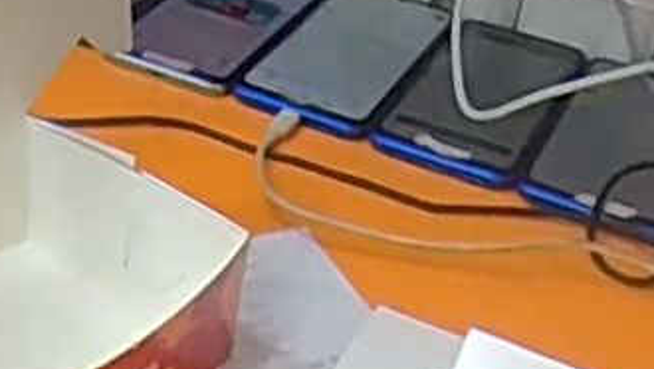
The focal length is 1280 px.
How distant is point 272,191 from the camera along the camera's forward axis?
59.3 cm

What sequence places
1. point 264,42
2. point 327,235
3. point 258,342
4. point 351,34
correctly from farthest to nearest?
point 351,34, point 264,42, point 327,235, point 258,342

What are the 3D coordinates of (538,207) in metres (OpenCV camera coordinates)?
(0.099, 0.011, 0.608)

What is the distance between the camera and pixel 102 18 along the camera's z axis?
514 millimetres

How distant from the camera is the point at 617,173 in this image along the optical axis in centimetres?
62.2

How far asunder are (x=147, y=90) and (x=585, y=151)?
220mm

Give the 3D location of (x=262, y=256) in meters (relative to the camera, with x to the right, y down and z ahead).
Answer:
(-0.028, 0.031, 0.546)

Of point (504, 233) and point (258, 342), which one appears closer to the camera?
point (258, 342)

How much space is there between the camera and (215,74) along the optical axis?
676 millimetres

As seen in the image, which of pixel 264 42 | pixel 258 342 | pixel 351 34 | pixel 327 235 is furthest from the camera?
pixel 351 34

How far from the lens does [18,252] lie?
1.714 ft

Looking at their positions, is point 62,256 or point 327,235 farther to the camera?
point 327,235

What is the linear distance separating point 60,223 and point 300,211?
0.121 m

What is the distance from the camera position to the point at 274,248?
0.554m

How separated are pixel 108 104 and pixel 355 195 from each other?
12.8cm

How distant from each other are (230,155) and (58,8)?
139mm

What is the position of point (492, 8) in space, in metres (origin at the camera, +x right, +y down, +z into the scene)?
(0.098, -0.104, 0.766)

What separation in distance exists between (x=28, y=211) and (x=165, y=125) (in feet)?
0.372

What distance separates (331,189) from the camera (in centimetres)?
60.4

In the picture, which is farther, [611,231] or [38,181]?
[611,231]

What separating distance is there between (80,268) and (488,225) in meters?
0.193

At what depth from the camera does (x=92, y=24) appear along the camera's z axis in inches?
20.09

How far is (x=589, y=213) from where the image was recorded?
60.6cm
